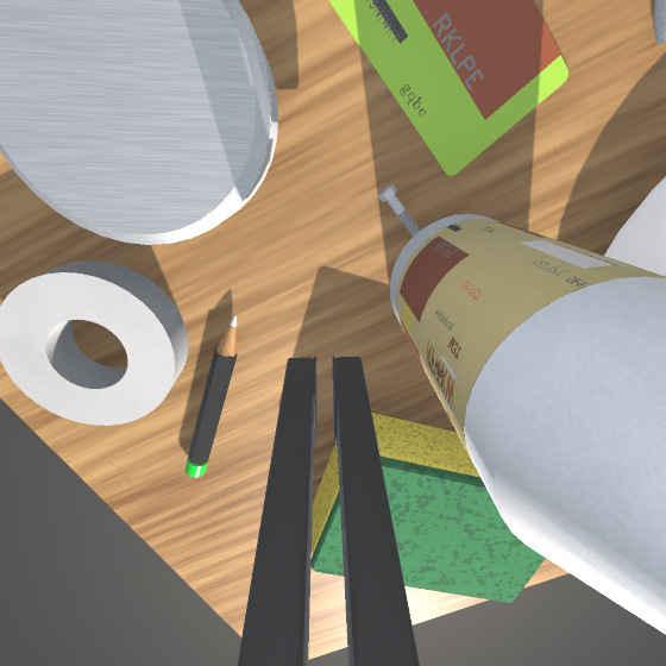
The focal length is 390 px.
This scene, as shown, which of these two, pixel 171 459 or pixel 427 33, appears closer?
pixel 427 33

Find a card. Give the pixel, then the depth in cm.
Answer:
(458, 66), 14.1 cm

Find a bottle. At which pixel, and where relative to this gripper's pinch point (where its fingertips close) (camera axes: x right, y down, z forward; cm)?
[551,391], offset (3.9, -0.6, -6.9)

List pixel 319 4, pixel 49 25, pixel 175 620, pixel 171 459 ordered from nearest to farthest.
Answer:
1. pixel 49 25
2. pixel 319 4
3. pixel 171 459
4. pixel 175 620

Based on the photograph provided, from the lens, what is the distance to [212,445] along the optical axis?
7.83 inches

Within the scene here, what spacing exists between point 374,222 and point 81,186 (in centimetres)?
10.4

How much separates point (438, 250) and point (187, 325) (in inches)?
4.47

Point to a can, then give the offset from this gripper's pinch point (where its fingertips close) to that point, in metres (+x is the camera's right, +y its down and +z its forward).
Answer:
(137, 112), offset (-0.054, -0.080, -0.021)

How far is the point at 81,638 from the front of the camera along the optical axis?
1623mm

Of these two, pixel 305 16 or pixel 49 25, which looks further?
pixel 305 16

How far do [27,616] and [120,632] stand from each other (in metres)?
0.357

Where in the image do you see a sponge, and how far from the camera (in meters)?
[431, 517], 0.179 meters

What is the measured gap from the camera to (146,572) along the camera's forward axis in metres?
1.480

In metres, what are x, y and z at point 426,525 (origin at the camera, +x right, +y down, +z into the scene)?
(0.043, 0.089, 0.181)

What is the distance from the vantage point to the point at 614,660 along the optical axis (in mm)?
1873

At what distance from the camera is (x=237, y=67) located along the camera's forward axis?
0.110 m

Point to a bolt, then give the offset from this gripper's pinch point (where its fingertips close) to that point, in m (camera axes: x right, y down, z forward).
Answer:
(399, 208), offset (0.029, -0.066, 0.022)

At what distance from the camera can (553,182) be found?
16.0 centimetres

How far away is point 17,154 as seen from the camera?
11.6 cm

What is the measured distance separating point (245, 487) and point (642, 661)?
2.725 metres

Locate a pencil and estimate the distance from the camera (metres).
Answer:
(213,402), 0.183 metres

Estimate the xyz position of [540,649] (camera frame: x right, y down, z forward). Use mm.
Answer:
(959, 1464, 1809)

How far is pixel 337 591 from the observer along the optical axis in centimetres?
25.8
